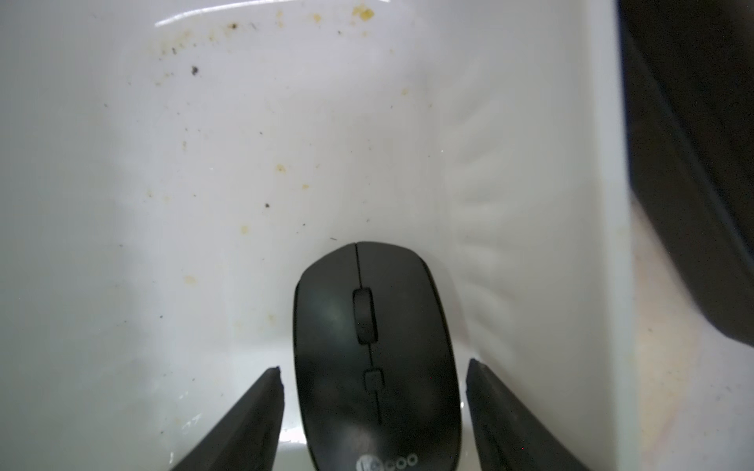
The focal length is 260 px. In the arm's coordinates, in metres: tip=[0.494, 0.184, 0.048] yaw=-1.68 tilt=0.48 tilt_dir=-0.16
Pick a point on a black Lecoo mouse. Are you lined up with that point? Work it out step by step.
Black Lecoo mouse: pixel (374, 326)
Going straight down, the gripper lands at: (374, 380)
Offset right in the image: about 0.000 m
Offset up in the image: about 0.018 m
Image right, in the arm's axes = (cos(yaw), sin(yaw)) = (cos(-1.68), sin(-1.68)) = (-0.109, -0.994)
Image up, in the arm's axes = (-sin(yaw), cos(yaw)) = (0.994, -0.109)
Move = offset right * image right + offset up * image up = 0.000 * (-0.109, -0.994) + 0.018 * (0.994, -0.109) = (0.018, -0.002) m
Goal = tip + move = (0.494, 0.184) + (0.018, -0.002) = (0.512, 0.182) m
Length of the move = sqrt(0.018^2 + (-0.002)^2) = 0.018 m
Lined up (within 0.02 m)? 0.018 < 0.02, so yes
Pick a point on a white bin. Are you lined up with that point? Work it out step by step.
White bin: pixel (204, 163)
Going straight down, the gripper lands at: (374, 380)
Offset right in the image: about -0.072 m
Offset up in the image: about 0.077 m
Image right, in the arm's axes = (cos(yaw), sin(yaw)) = (cos(-1.68), sin(-1.68)) = (-0.109, -0.994)
Image up, in the arm's axes = (-sin(yaw), cos(yaw)) = (0.994, -0.109)
Move = offset right * image right + offset up * image up = -0.072 * (-0.109, -0.994) + 0.077 * (0.994, -0.109) = (0.084, 0.063) m
Goal = tip + move = (0.494, 0.184) + (0.084, 0.063) = (0.578, 0.247) m
Length of the move = sqrt(0.084^2 + 0.063^2) = 0.105 m
Lined up (within 0.02 m)? 0.105 >= 0.02, so no
